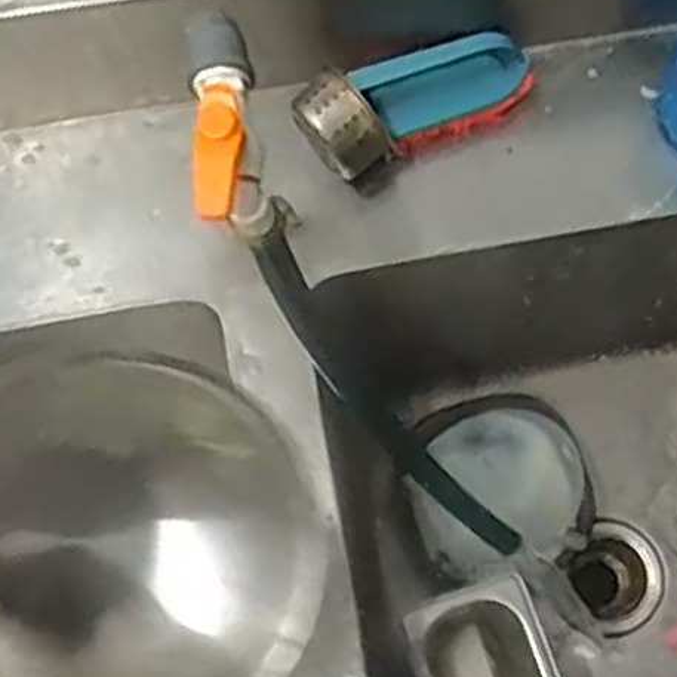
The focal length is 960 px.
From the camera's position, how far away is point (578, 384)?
3.171 ft

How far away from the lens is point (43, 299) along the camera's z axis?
0.74m

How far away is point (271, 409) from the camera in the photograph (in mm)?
680

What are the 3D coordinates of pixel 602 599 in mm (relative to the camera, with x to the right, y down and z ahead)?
(283, 280, 982)

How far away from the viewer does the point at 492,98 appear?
0.74 meters

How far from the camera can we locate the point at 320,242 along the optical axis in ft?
2.36

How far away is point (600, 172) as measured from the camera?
0.74 meters

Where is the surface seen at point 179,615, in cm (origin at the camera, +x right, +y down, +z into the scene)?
(-7.5, 13.4, 46.3)

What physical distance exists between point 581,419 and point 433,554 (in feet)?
0.69

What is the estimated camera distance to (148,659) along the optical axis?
47.8cm

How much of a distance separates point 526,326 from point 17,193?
0.43m

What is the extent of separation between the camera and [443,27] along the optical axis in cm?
74.6

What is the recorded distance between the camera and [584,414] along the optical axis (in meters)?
0.96

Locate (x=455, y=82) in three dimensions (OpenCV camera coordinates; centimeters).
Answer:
(8.9, -18.6, 73.1)
